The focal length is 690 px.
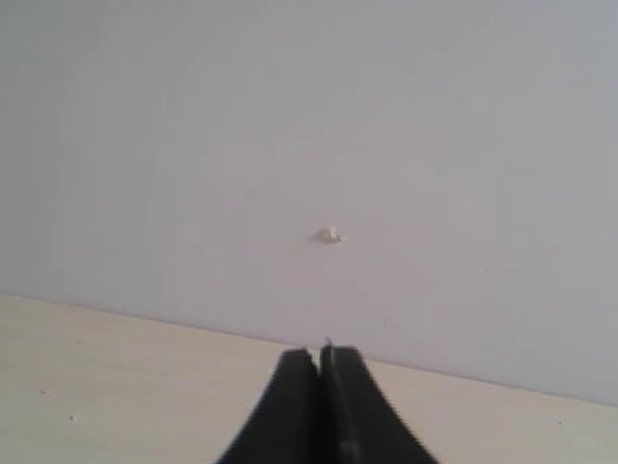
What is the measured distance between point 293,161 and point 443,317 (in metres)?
0.219

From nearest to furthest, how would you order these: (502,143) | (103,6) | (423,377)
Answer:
(103,6) < (502,143) < (423,377)

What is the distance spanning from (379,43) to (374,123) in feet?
0.227

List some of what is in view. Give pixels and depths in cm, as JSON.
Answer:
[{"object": "plain grey wall", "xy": [286, 75], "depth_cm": 58.9}]

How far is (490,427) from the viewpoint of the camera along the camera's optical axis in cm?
64.5

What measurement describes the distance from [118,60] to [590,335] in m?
0.522

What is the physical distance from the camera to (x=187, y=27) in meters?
0.570

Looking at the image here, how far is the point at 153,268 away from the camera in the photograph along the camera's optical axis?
0.655 meters

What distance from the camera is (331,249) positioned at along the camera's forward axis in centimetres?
65.5

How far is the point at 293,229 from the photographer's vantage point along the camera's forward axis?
64.6 cm

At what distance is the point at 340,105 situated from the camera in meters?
0.601

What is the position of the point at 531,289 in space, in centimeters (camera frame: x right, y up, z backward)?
(21.6, -5.6, -68.2)

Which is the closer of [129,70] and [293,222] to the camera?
[129,70]

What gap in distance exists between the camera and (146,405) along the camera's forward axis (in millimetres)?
542

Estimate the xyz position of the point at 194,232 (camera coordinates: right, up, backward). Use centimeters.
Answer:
(-10.6, -0.1, -64.3)

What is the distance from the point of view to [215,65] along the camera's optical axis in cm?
58.4

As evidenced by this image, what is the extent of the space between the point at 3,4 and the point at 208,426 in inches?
14.59
